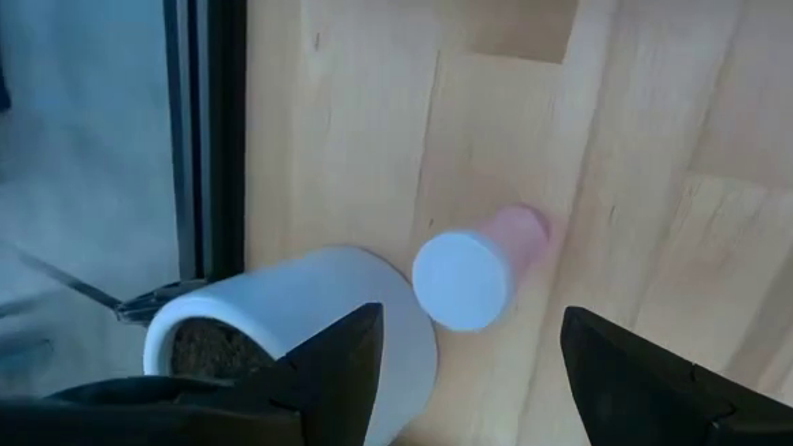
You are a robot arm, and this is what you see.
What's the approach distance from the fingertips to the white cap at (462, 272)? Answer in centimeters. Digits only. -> 1.0
